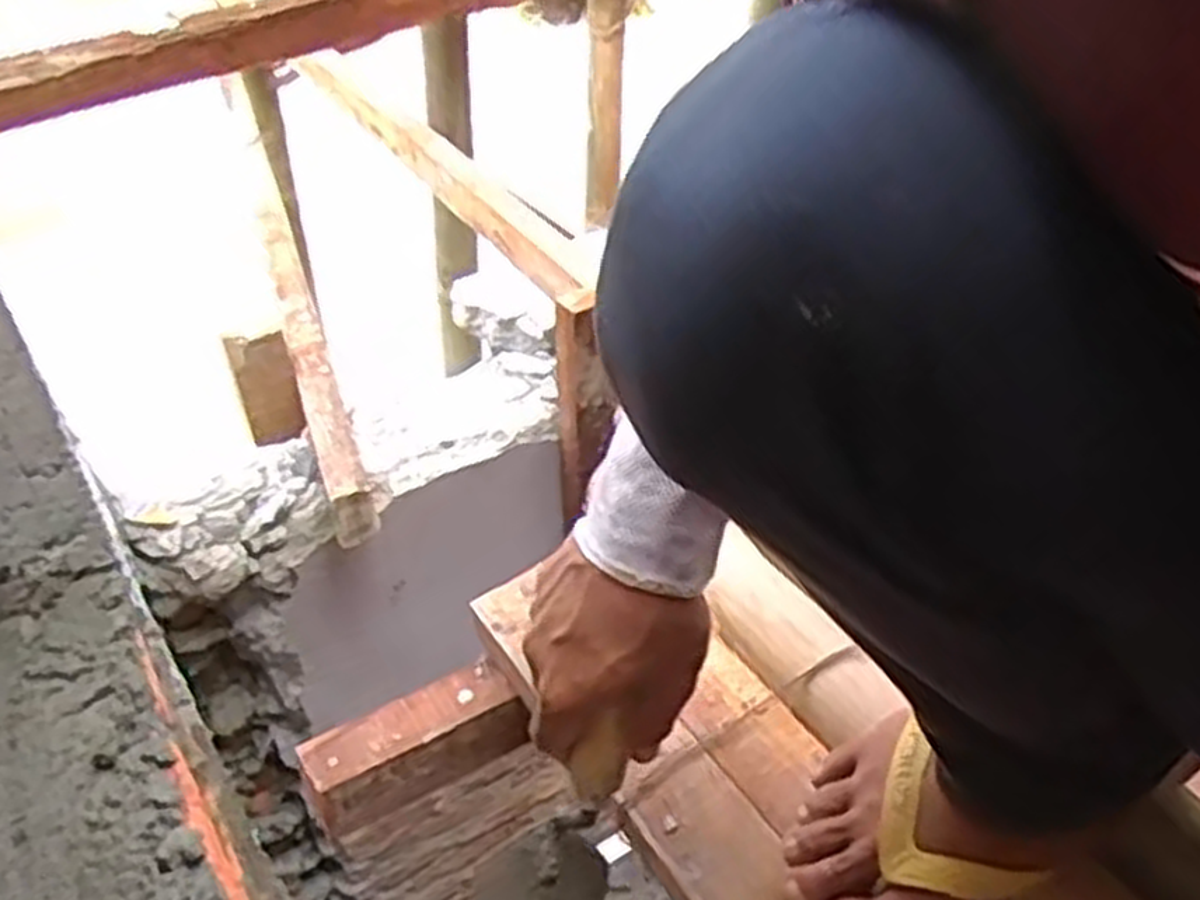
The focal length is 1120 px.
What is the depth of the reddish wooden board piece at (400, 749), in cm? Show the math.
Opposite edges: (308, 800), (518, 696)
Actual size ≈ 14.7 cm
Apparent size = sqrt((518 - 308)^2 + (800 - 696)^2) = 234 px
Depth = focal length * actual size / apparent size = 1120 * 14.7 / 234 = 70.4 cm
